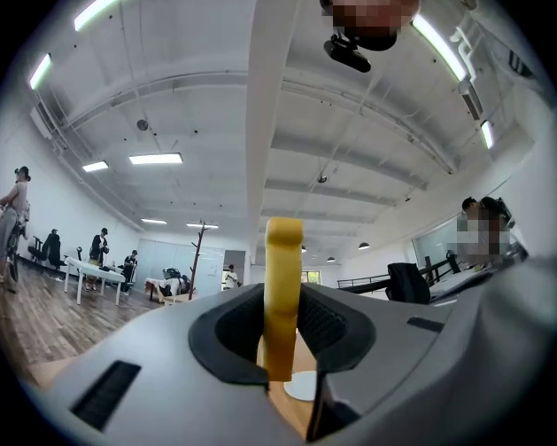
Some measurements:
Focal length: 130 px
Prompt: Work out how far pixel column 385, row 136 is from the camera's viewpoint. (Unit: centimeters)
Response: 217.0 cm

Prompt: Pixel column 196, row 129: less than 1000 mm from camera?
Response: no

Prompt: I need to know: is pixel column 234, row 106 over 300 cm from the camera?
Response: no

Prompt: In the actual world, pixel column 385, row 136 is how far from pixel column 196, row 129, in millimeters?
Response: 4104 mm

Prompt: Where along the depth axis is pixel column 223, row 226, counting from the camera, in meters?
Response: 6.096 m

